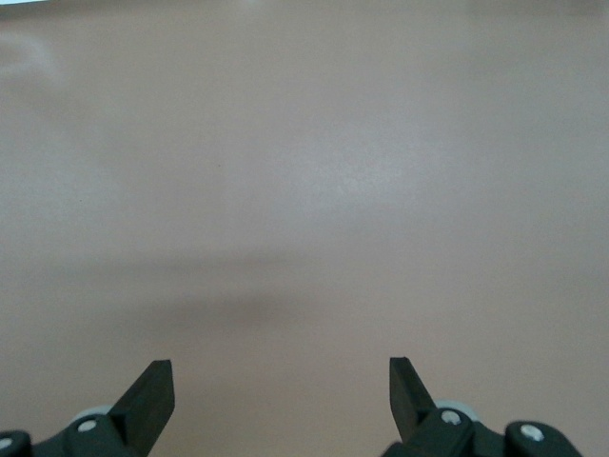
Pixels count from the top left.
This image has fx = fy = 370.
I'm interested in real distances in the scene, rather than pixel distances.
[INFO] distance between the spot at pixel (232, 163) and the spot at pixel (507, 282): 20.7 inches
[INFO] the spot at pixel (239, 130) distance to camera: 24.8 inches
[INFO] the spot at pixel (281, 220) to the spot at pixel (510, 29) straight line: 20.1 inches
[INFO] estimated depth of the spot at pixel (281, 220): 25.2 inches
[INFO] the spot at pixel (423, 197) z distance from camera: 25.2 inches
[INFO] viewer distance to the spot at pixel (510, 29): 24.6 inches
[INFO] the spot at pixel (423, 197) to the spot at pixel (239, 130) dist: 13.3 inches
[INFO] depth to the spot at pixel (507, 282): 25.5 inches
